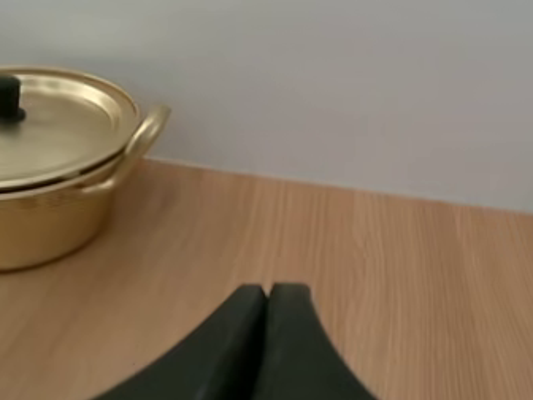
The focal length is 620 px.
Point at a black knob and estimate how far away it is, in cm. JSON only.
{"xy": [0, 89], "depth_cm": 37.6}
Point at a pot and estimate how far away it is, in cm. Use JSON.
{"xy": [0, 164], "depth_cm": 34.9}
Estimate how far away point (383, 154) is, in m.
0.511
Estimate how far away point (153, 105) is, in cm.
50.0
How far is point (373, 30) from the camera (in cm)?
46.3
